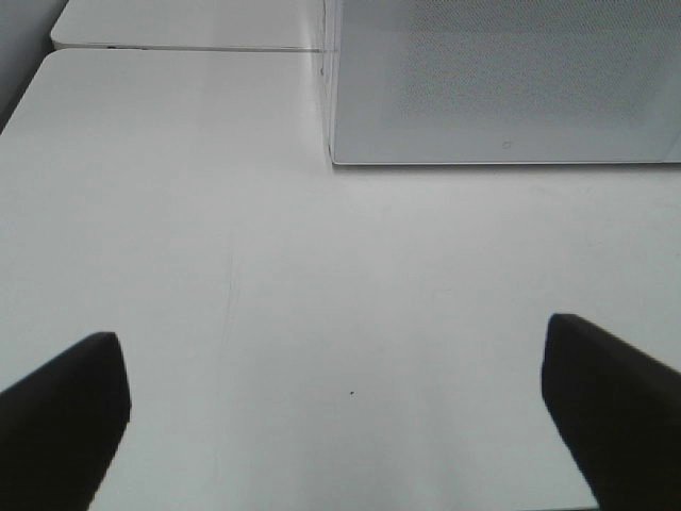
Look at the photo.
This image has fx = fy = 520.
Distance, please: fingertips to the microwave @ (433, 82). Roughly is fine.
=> 36 cm
